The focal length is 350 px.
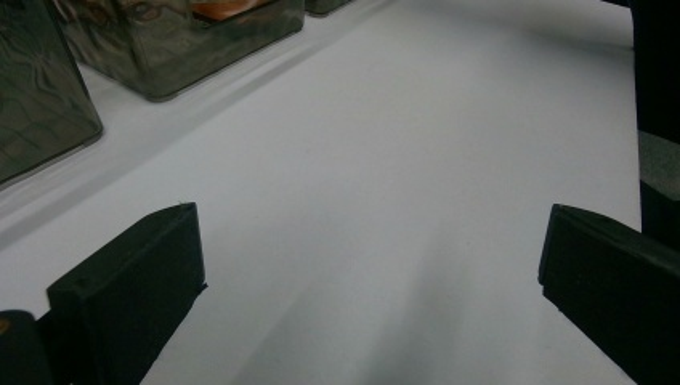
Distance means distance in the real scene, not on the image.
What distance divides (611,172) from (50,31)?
29.8cm

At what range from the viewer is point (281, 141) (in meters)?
0.194

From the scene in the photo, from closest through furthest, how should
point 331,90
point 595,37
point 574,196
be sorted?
point 574,196 → point 331,90 → point 595,37

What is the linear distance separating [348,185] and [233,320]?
0.276 feet

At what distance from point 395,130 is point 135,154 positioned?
14.4 centimetres

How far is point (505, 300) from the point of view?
144 millimetres

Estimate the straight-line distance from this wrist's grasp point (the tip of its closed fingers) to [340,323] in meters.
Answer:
0.047

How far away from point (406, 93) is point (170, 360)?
20.6cm

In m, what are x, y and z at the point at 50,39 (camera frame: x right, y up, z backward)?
(-0.119, 0.063, -0.142)

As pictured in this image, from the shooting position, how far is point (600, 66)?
311 mm

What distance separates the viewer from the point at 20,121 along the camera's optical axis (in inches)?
5.74

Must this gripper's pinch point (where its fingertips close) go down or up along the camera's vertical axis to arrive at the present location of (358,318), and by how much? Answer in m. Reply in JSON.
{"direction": "down", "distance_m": 0.042}

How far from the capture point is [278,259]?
0.145 meters

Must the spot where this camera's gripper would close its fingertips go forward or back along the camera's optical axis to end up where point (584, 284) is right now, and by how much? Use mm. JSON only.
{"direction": "back", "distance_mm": 40}

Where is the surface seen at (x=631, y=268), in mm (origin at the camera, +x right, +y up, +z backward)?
(53, -14, -62)

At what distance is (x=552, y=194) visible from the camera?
19.1 cm

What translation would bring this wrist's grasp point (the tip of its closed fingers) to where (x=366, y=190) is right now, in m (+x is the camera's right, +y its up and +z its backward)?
(0.004, 0.007, -0.065)

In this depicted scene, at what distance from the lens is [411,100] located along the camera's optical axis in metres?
0.237

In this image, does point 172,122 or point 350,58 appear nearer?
point 172,122

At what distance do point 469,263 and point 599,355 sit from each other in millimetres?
57

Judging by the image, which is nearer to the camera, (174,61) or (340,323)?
(340,323)

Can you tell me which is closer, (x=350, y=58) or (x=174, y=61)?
(x=174, y=61)

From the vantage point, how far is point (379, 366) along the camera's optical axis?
4.78 inches

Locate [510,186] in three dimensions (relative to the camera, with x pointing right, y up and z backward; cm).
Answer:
(9.5, 0.3, -19.1)

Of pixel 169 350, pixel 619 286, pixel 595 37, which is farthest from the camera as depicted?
pixel 595 37

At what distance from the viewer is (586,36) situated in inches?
14.10

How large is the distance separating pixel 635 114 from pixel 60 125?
37.2cm
